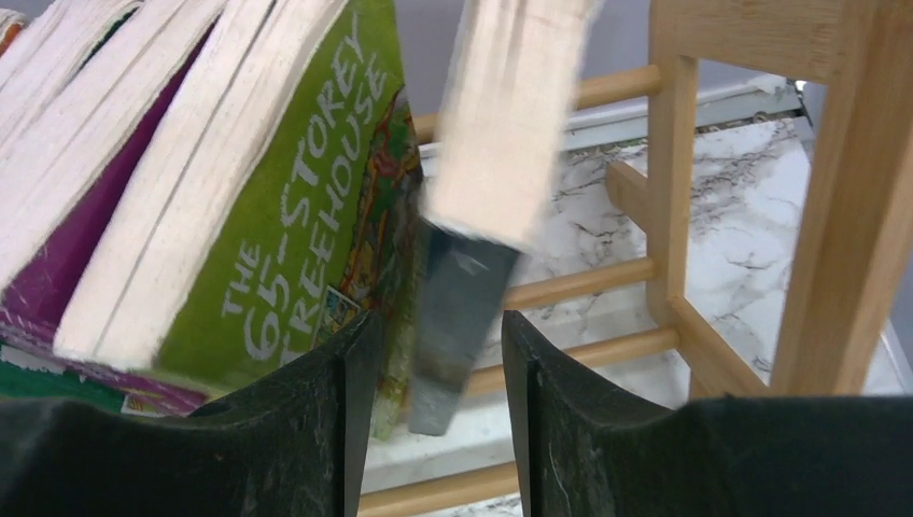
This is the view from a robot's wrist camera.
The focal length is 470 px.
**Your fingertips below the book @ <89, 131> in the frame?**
yes

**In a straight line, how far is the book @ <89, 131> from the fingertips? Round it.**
10 cm

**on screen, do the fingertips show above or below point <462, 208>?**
below

